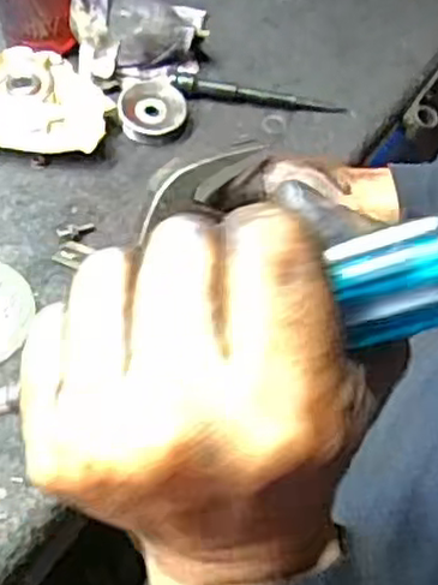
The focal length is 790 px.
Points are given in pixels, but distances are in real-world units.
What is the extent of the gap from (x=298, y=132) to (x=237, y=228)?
589 millimetres

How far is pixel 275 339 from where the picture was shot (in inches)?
7.50

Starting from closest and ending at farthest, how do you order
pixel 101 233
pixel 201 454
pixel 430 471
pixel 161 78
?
1. pixel 201 454
2. pixel 430 471
3. pixel 101 233
4. pixel 161 78

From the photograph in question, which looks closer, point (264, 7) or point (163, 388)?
point (163, 388)

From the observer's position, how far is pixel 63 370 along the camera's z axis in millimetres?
215

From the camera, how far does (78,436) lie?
0.207m

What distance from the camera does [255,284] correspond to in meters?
0.190

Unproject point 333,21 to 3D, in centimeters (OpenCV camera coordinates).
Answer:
(12.5, -29.8, 84.2)

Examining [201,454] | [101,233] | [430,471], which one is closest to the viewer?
[201,454]

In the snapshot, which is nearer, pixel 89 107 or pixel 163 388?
pixel 163 388

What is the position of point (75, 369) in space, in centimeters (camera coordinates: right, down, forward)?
(-3.8, 2.0, 21.1)

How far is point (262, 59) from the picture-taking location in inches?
31.40

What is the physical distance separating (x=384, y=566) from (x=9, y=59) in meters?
0.598

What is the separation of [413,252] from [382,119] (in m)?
0.620

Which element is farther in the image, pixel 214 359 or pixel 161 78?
pixel 161 78

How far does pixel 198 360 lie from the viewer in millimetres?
197

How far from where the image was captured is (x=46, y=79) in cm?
72.3

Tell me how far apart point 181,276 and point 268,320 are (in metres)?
0.026

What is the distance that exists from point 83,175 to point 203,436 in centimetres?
55.7

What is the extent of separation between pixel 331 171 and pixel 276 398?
32.6 cm

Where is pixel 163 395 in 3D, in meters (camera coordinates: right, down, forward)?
(-0.014, 0.025, 0.197)

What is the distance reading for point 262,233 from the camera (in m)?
0.194

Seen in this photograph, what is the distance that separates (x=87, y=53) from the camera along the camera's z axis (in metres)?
0.750
